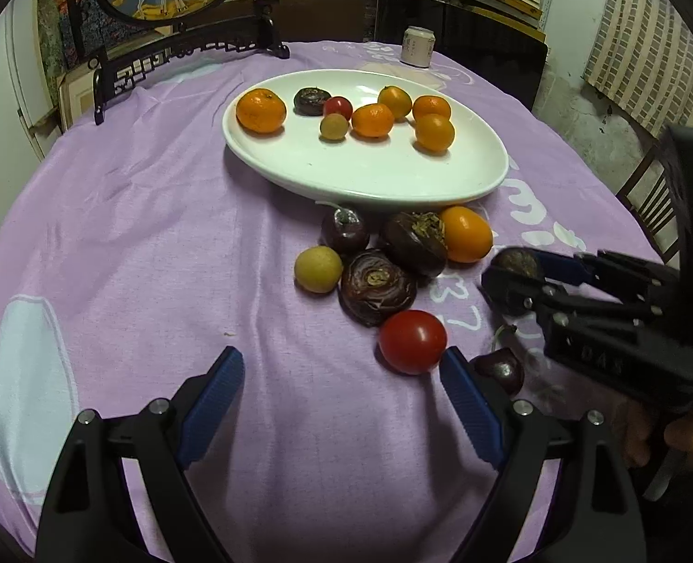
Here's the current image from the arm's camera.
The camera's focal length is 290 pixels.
<question>Check whether the distance from the camera to the spot at column 559, row 188 exceeds 49 centimetres.</question>
<answer>No.</answer>
<question>The spot at column 423, row 58 closer than 20 centimetres to the lens?</question>
<answer>No.</answer>
<question>How far into the scene is the spot at column 529, row 81, counting from the camera?</question>
<answer>101.1 centimetres.</answer>
